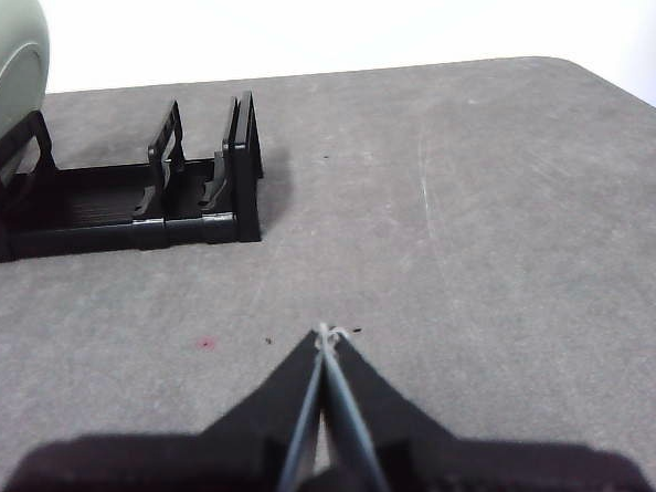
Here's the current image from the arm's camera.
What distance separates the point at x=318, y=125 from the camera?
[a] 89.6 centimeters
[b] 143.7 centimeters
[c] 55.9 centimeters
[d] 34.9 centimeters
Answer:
c
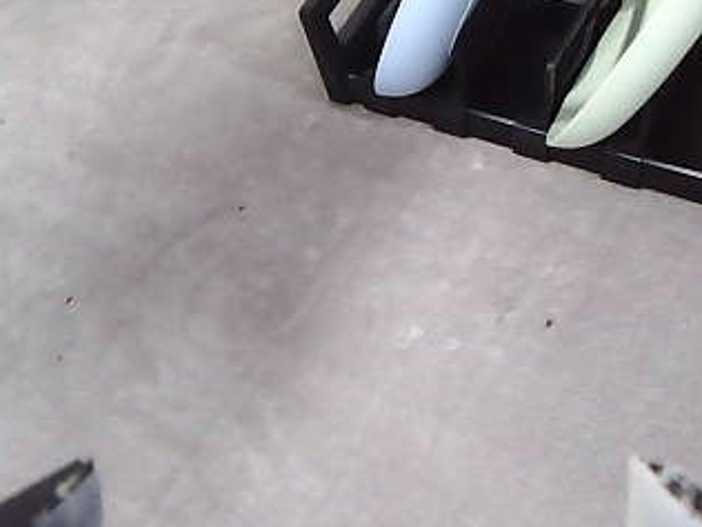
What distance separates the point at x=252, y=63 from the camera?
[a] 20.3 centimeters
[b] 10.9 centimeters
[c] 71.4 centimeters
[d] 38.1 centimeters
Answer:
c
